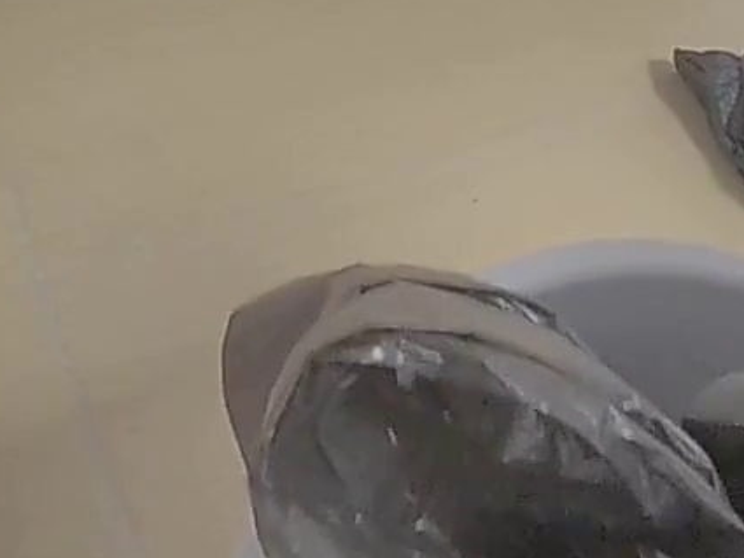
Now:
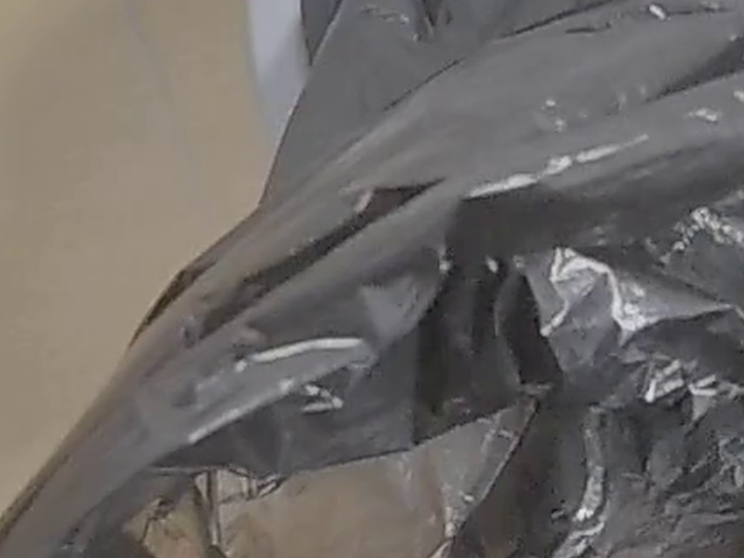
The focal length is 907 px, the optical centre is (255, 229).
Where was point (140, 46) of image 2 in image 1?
[101, 463]
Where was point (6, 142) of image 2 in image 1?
out of view
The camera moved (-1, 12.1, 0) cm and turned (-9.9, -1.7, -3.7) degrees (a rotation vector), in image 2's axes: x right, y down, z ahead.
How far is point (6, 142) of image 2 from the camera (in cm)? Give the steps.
Same point in image 1: out of view, so can't triangulate
Estimated depth ≈ 40.9 cm
